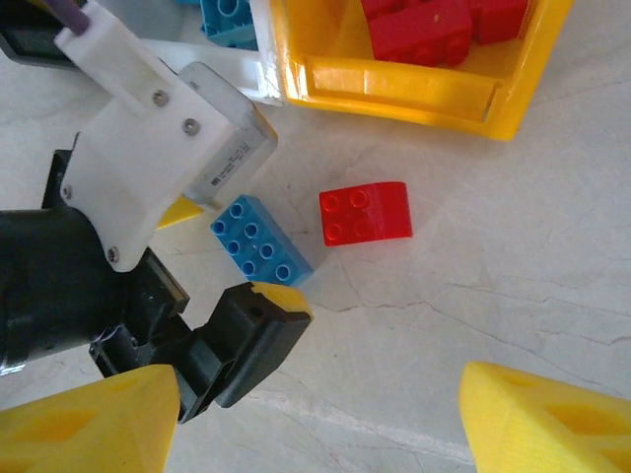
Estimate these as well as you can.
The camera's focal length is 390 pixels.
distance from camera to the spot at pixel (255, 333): 155 mm
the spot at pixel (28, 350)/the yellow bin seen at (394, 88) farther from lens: the yellow bin seen at (394, 88)
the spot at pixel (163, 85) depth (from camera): 131 mm
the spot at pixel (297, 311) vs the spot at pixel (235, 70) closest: the spot at pixel (297, 311)
